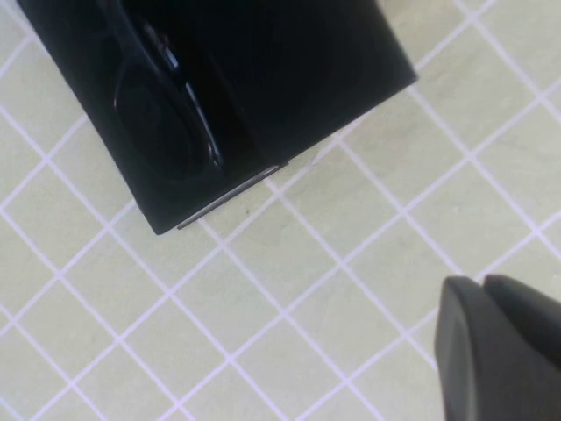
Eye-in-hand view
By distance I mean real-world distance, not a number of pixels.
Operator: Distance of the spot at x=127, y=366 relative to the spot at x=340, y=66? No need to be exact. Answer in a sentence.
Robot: The distance from the spot at x=340, y=66 to the spot at x=127, y=366 is 193 millimetres.
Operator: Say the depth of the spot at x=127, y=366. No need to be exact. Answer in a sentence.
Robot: The range from the camera to the spot at x=127, y=366 is 289 millimetres.
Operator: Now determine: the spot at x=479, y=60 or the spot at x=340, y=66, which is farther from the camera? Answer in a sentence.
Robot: For the spot at x=479, y=60 versus the spot at x=340, y=66, the deeper object is the spot at x=479, y=60.
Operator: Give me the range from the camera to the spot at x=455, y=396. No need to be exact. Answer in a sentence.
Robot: Seen from the camera, the spot at x=455, y=396 lies at a depth of 107 millimetres.
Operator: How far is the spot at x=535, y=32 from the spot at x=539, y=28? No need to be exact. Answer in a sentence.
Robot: The actual distance between the spot at x=535, y=32 and the spot at x=539, y=28 is close to 2 millimetres.
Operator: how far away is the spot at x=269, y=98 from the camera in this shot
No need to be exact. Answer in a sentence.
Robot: In camera coordinates, the spot at x=269, y=98 has a depth of 217 millimetres.
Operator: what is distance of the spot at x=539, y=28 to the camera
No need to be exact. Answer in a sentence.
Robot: Measured from the camera, the spot at x=539, y=28 is 235 millimetres away.
